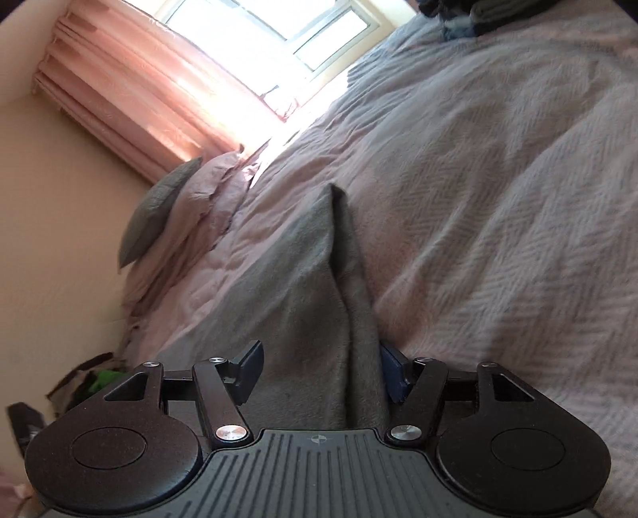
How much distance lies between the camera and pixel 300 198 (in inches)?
15.30

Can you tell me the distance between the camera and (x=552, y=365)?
6.9cm

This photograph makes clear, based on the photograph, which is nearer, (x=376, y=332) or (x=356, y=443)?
(x=356, y=443)

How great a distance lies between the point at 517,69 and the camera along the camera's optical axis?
5.35 inches

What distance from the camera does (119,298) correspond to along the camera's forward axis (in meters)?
1.187

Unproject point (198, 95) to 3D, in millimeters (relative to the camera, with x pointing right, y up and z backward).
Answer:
(-711, 1122, -1476)

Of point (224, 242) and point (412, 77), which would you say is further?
point (224, 242)

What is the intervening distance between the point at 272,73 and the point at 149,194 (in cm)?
186.0

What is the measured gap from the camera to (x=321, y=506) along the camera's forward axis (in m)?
0.040

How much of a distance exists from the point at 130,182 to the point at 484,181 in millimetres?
2303

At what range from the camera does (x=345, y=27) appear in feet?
6.075

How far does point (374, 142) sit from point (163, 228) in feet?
2.696

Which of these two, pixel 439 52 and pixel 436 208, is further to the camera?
pixel 439 52

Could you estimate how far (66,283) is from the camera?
1148 mm

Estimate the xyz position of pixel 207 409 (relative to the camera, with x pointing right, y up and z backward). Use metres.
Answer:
(-0.027, -0.033, -0.067)

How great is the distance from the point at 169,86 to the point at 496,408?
6.737 feet

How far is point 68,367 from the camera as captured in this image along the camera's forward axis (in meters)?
0.873

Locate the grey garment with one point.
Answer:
(302,279)
